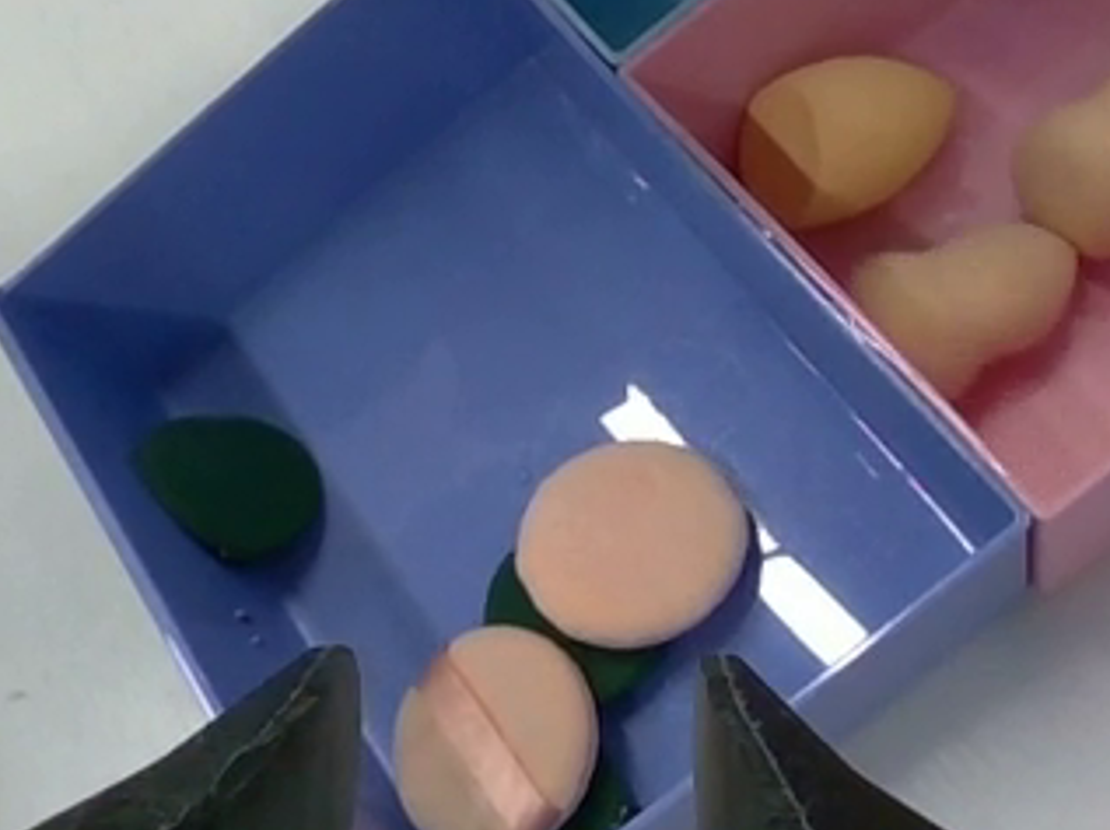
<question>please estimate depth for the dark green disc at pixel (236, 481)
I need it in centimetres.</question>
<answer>38.4</answer>
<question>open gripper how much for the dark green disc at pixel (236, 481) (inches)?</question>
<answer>1.9</answer>
